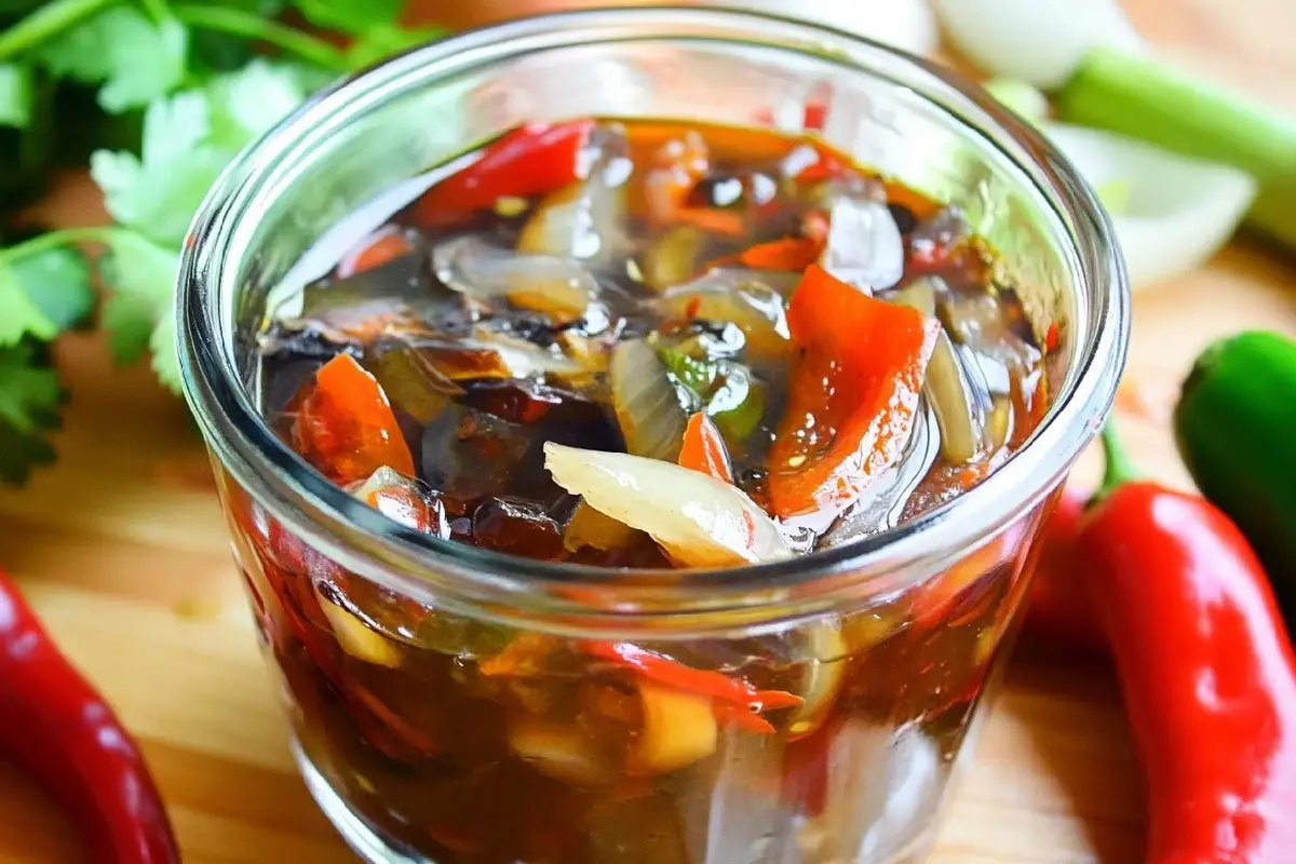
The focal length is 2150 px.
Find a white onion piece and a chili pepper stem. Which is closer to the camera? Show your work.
White onion piece: at (672, 507), depth: about 16.1 cm
Chili pepper stem: at (1114, 463), depth: about 20.8 cm
Depths: 16.1 < 20.8
Closer: white onion piece
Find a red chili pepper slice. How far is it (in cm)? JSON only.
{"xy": [845, 393], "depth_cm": 17.5}
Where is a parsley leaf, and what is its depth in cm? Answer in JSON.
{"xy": [140, 300], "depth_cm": 21.7}
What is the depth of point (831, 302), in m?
0.18
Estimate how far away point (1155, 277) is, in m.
0.25
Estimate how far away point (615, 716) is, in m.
0.16
